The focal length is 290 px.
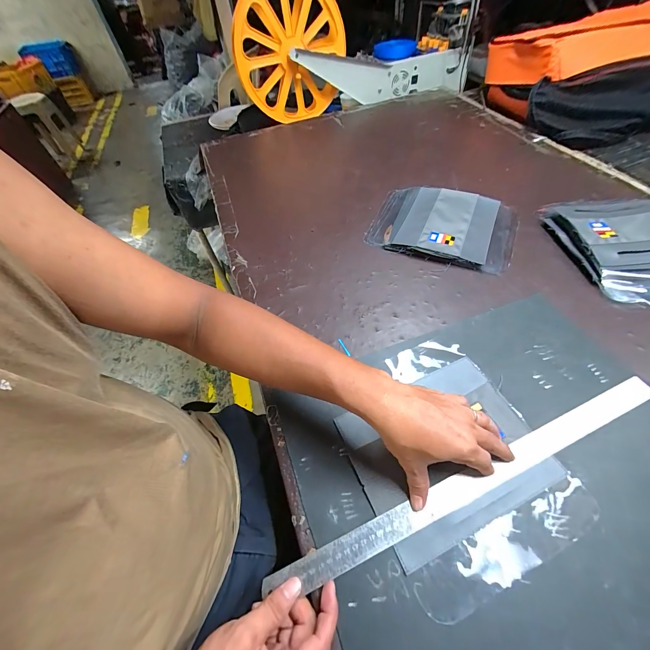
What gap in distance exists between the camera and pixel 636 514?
316mm

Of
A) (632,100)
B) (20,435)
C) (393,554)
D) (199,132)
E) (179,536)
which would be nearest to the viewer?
(20,435)

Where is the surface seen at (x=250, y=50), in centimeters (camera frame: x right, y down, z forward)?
(-26.9, -98.8, 105.5)

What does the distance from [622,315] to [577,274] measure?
97mm

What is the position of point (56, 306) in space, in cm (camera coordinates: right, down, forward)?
(-20.8, -1.5, 22.7)

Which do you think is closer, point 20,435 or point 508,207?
point 20,435

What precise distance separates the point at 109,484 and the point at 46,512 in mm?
43

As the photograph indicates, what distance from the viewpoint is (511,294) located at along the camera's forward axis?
0.51 m

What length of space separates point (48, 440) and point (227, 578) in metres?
0.28

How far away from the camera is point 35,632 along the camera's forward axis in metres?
0.19

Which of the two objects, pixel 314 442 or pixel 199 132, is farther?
pixel 199 132

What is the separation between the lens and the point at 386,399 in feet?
0.94

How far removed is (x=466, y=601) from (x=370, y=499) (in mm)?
119

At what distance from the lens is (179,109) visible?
1.77 m

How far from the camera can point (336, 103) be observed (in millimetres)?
1206

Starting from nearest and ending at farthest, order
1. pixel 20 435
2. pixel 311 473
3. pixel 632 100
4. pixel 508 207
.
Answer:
pixel 20 435 → pixel 311 473 → pixel 508 207 → pixel 632 100

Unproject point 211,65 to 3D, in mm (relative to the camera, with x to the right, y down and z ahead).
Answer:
(-760, -1745, 1969)

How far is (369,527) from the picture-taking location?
0.32 metres

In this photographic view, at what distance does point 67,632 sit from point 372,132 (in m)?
1.26

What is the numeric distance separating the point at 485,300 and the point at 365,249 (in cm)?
24.9

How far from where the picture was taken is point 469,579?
28.9cm

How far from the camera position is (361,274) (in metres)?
0.56

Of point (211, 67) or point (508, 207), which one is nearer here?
point (508, 207)
